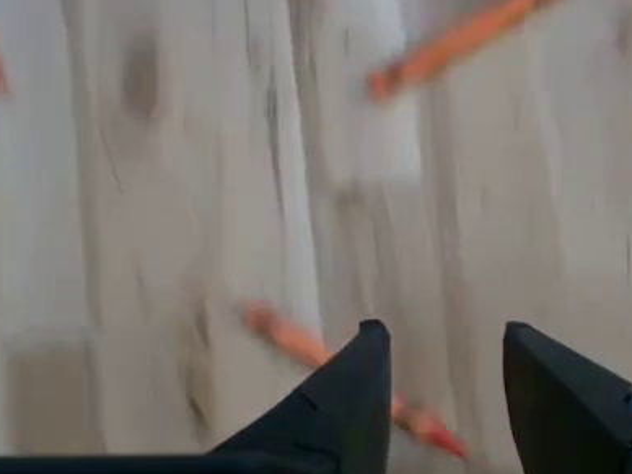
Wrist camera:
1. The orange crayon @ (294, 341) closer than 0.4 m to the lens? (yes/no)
yes
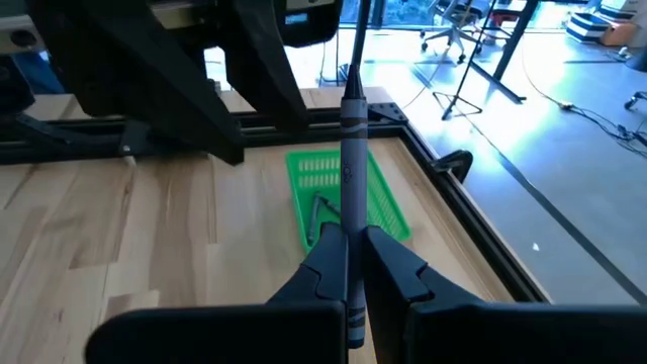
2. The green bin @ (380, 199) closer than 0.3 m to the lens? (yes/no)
no
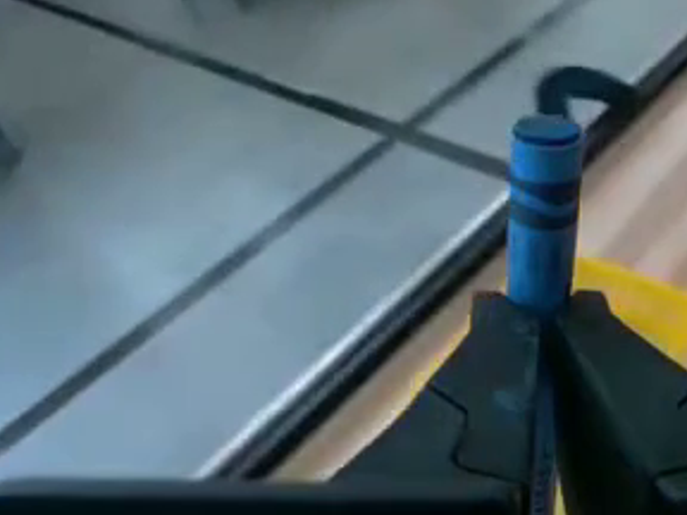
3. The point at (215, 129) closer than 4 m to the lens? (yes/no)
yes
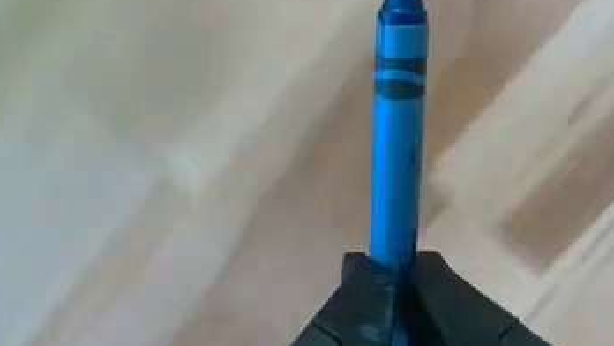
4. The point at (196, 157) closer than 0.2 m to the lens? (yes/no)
yes
